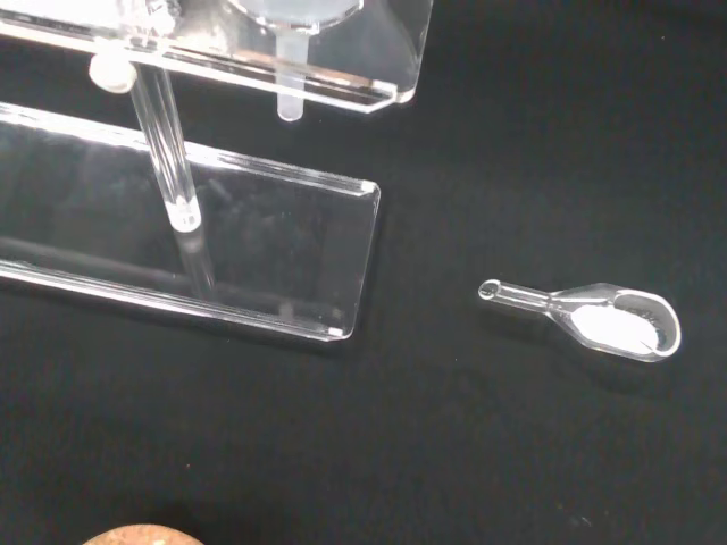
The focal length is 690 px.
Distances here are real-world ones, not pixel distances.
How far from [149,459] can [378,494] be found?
0.108 m

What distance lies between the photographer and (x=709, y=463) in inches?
13.96

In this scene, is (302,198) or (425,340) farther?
(302,198)

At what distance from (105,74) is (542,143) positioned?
0.277 m

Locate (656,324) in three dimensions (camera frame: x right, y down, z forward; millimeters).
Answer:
(154, 27, 372)

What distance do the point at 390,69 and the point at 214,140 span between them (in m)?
0.220

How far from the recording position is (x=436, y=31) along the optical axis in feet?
1.490

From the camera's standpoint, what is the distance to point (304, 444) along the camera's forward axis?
33.5 centimetres

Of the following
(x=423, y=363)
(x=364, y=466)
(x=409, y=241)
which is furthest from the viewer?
(x=409, y=241)

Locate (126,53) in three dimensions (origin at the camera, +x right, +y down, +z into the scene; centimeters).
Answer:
(-6.9, -6.4, 20.3)

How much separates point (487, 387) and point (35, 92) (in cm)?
30.2

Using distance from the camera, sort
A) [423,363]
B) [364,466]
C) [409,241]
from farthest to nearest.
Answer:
[409,241] > [423,363] > [364,466]

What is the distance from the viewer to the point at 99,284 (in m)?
0.356

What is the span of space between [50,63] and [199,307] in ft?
0.590

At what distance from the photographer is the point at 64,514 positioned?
31.1cm

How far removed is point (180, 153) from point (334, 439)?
0.502ft

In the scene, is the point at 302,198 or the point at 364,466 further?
the point at 302,198

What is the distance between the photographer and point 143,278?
0.360m

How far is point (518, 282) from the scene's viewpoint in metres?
0.385

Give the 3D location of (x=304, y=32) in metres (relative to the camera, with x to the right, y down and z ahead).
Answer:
(-0.018, -0.071, 0.206)

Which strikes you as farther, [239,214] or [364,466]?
[239,214]

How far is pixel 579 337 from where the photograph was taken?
37.1 cm

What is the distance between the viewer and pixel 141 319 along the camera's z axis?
1.153 ft
